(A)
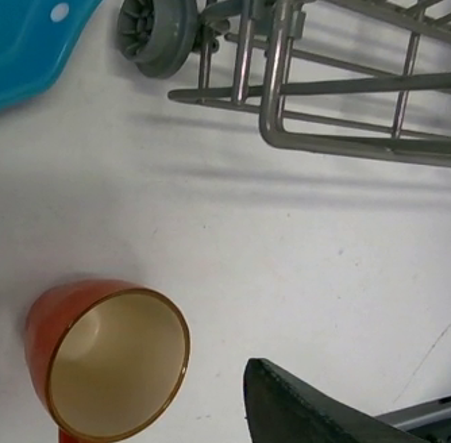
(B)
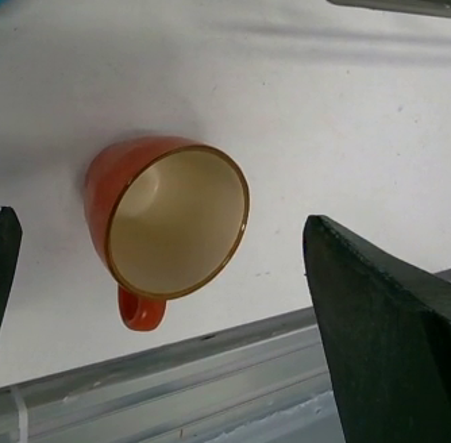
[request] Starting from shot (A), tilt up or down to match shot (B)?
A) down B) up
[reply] A) down
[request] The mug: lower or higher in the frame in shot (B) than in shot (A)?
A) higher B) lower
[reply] A) higher
